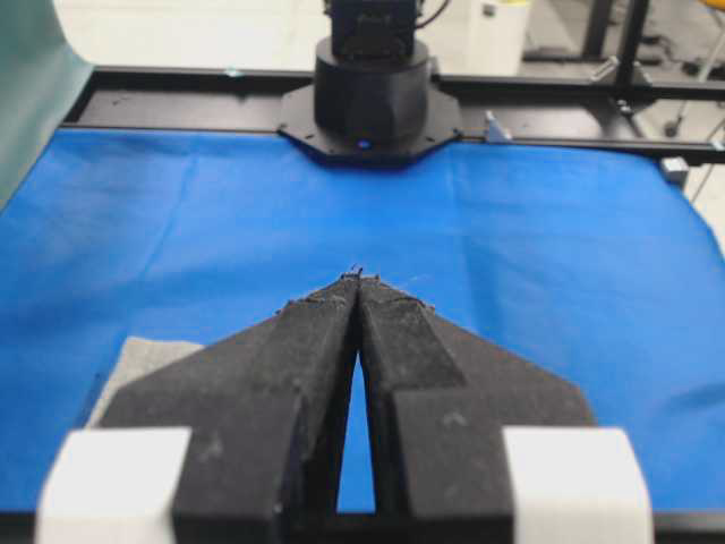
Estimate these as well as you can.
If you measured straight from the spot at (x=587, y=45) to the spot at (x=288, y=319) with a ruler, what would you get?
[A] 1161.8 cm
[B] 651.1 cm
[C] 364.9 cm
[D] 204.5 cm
C
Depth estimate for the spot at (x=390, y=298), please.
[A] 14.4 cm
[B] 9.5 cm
A
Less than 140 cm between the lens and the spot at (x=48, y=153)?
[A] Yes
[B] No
A
